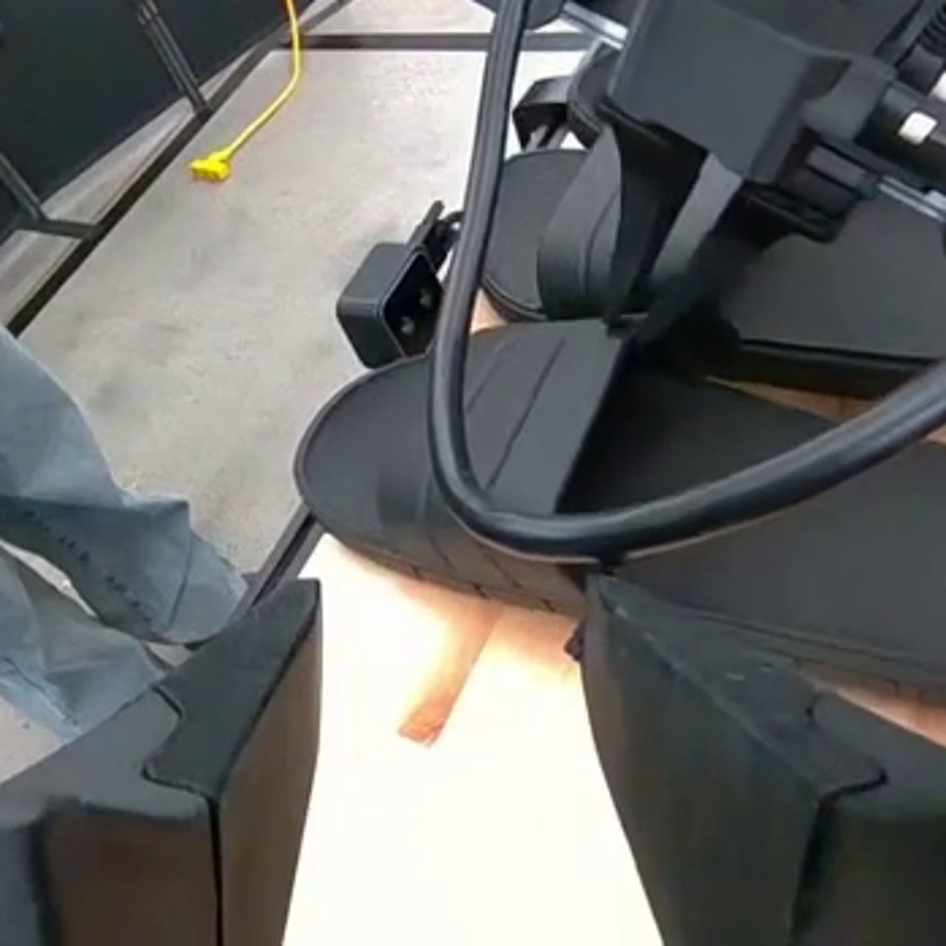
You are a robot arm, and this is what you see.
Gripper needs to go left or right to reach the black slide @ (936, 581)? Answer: Right
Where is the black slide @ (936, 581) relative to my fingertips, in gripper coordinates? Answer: Right: 165 millimeters, down: 73 millimeters, forward: 144 millimeters
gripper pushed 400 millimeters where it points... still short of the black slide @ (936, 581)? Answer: No
